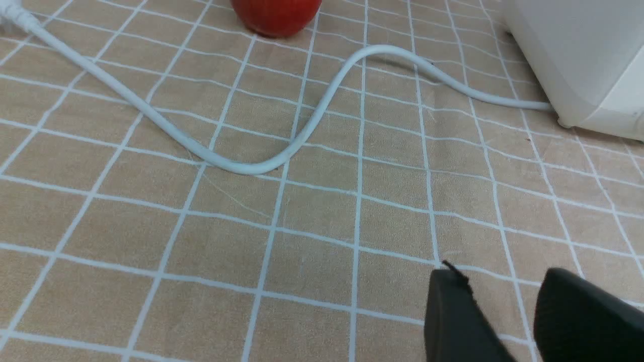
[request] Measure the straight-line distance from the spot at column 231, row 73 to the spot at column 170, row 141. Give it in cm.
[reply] 8.4
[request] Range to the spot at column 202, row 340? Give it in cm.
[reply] 18.7
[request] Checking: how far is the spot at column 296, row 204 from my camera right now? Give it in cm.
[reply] 25.6
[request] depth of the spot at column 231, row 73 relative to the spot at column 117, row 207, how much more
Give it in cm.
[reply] 10.1
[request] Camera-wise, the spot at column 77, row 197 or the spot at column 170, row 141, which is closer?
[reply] spot at column 77, row 197
